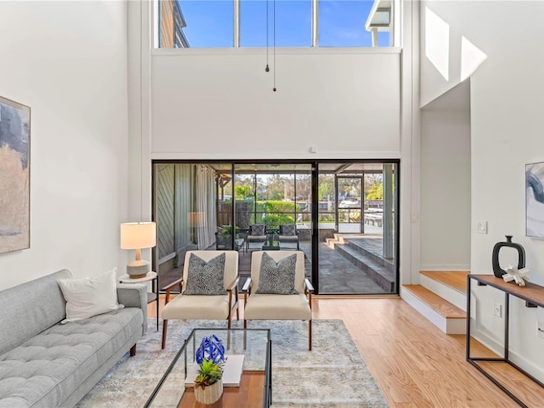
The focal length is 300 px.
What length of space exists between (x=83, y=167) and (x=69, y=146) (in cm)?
33

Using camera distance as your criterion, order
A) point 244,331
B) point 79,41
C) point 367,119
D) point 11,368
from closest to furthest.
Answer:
point 11,368
point 244,331
point 79,41
point 367,119

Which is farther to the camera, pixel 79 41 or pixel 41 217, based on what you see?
pixel 79 41

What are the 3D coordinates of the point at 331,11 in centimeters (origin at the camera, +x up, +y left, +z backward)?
(313, -98, -484)

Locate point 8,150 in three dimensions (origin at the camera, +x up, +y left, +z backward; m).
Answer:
(0.45, 2.22, -2.52)

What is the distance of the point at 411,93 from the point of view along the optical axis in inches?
182

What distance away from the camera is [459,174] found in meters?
4.67

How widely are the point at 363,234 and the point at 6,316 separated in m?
4.40

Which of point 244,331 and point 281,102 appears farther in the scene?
point 281,102

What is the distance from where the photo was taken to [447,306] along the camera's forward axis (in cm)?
372

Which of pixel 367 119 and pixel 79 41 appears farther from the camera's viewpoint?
pixel 367 119

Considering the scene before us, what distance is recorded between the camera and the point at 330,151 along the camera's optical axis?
466cm

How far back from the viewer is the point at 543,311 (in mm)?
2423

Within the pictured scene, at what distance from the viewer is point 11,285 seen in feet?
8.48

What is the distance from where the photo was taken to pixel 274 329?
341cm

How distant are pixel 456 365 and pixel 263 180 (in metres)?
3.33

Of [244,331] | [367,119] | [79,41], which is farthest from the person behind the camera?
[367,119]

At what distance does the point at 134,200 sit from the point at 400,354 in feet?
13.7

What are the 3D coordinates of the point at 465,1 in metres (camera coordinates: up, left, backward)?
(2.38, -2.28, -3.49)

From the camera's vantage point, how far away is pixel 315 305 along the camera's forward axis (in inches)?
171

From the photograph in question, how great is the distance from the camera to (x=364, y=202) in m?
4.87

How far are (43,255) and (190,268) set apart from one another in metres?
1.43

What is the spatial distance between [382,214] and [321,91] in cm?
221
